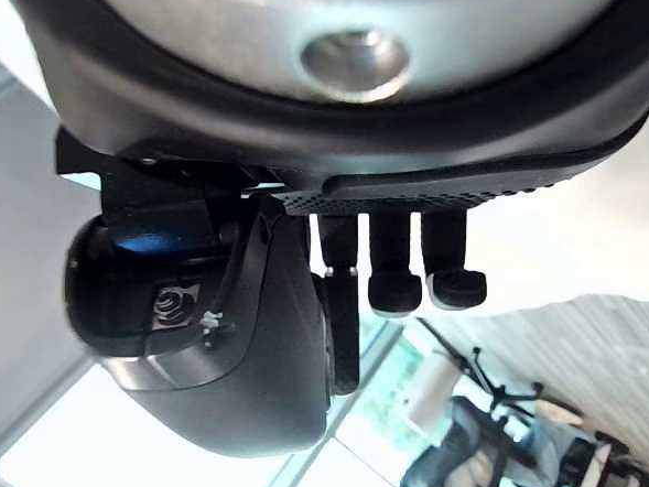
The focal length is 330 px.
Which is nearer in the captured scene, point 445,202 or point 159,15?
point 159,15

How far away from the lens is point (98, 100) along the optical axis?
4.5cm

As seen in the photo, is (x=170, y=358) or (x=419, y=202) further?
(x=419, y=202)

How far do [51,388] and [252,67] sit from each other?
201.3 centimetres

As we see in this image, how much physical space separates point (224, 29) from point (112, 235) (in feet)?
0.131

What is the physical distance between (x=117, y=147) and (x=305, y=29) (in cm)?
3.3

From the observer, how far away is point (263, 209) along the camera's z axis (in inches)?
2.58

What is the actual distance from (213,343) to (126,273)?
0.023 m

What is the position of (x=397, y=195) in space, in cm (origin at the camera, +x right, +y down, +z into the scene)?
(1.6, -1.1, 7.4)

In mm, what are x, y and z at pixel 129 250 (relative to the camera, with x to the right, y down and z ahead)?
(-35, 1, 61)

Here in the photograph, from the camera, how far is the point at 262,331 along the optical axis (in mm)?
63

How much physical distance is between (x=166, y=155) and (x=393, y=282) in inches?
4.16

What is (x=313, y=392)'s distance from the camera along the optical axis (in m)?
0.085

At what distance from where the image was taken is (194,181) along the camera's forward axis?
57 mm

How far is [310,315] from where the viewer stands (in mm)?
82

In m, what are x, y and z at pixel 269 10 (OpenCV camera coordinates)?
(-0.006, -0.026, 0.038)

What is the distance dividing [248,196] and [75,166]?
2.9 centimetres

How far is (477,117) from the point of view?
0.045 meters

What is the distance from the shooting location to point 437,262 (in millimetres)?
138

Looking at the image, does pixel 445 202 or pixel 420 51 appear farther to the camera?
pixel 445 202

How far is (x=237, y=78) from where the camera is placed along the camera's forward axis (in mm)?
44
